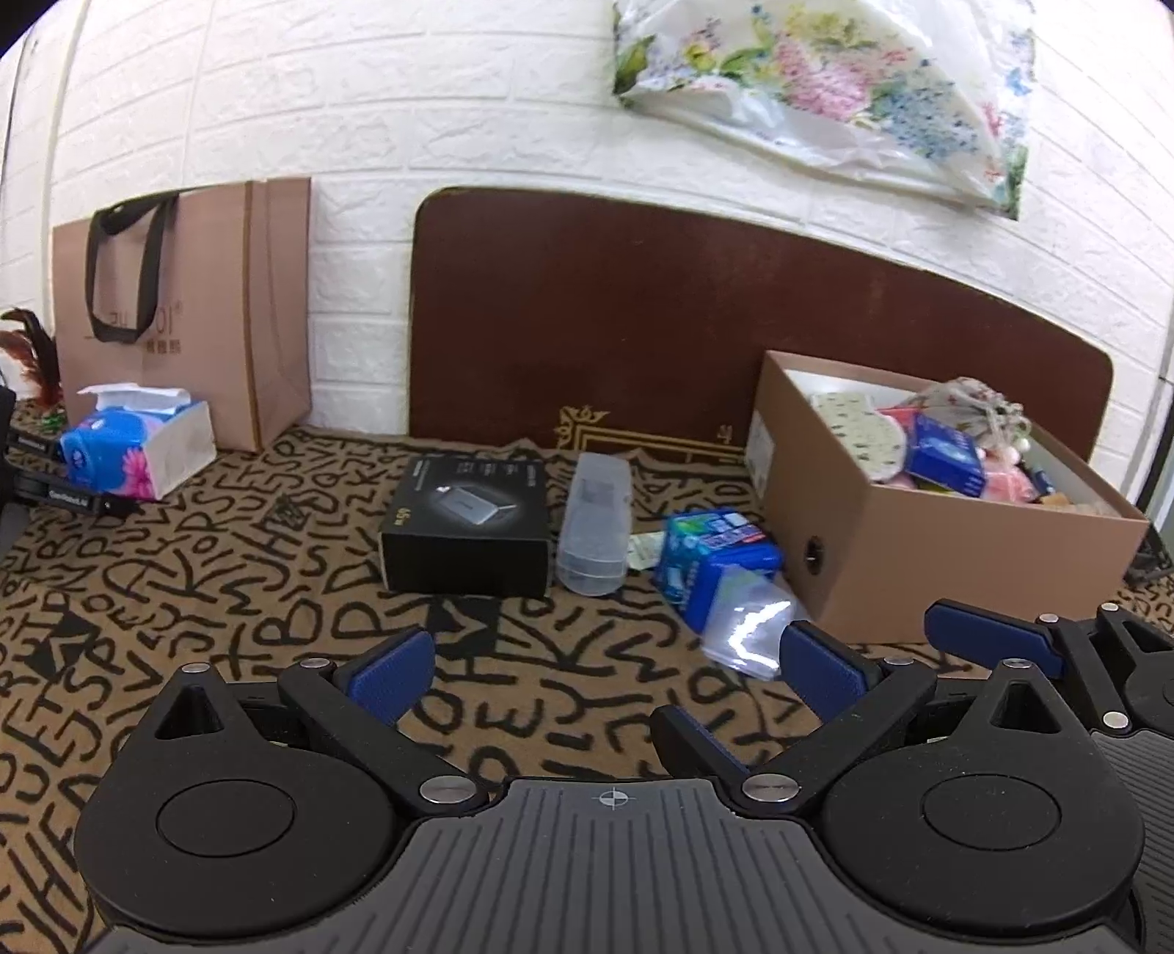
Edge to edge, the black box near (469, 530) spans 9.9 cm.
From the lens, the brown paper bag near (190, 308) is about 36.6 cm away.
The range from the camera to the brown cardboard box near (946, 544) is 28.3 cm.
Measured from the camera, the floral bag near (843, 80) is 36.3 cm away.
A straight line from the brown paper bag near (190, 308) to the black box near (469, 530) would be 35.8 cm long.
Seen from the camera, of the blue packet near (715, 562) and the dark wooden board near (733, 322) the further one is the dark wooden board.
